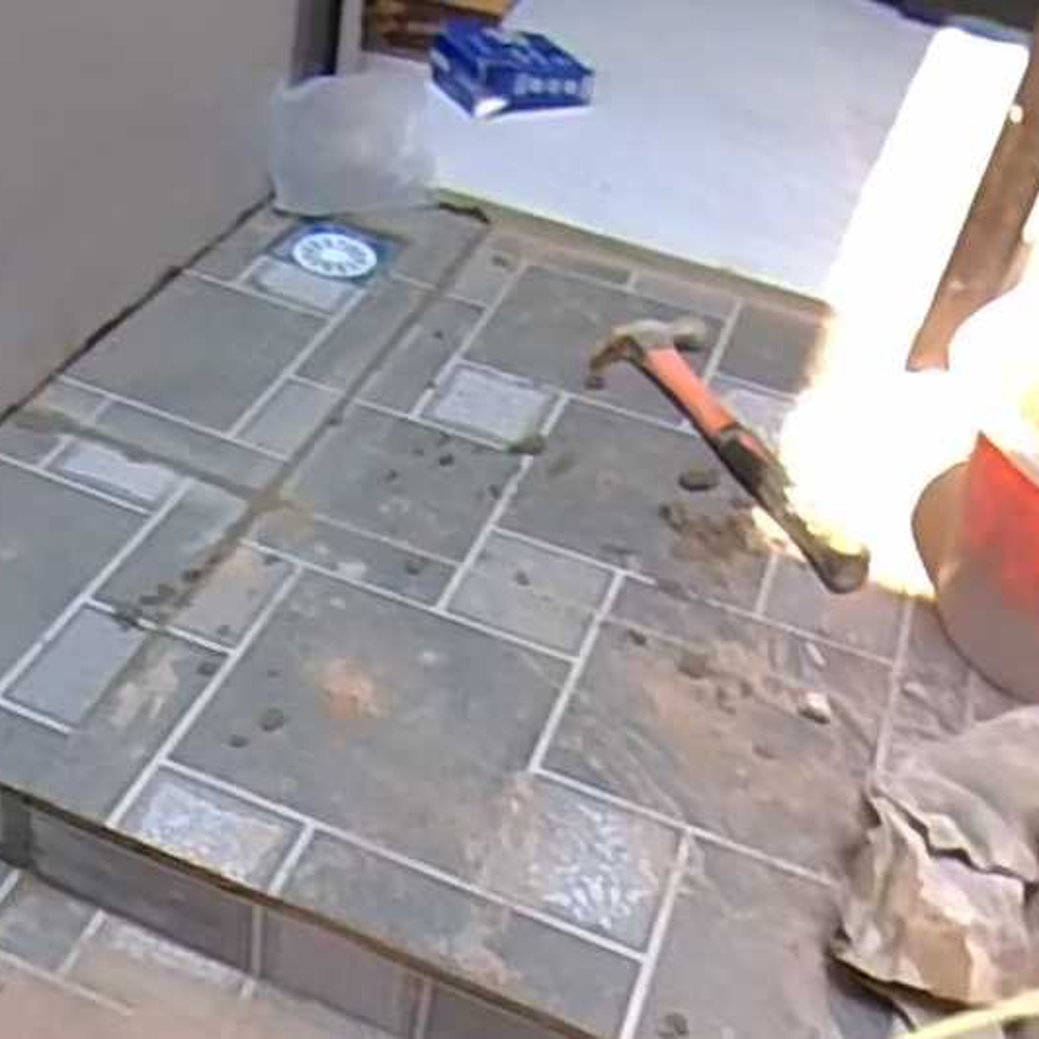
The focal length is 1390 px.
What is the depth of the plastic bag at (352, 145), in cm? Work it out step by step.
Opposite edges: (268, 137), (428, 138)
True size across the line of sight ≈ 15.9 cm
Size in pixels = √((428 - 268)² + (138 - 137)²) = 160 px
Distance = focal length · true size / size in pixels = 1390 · 15.9 / 160 = 138.1 cm
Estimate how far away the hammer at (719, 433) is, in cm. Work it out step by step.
Opposite edges: (602, 339), (870, 568)
True size across the line of sight ≈ 27.9 cm
Size in pixels = √((870 - 602)² + (568 - 339)²) = 353 px
Distance = focal length · true size / size in pixels = 1390 · 27.9 / 353 = 109.9 cm
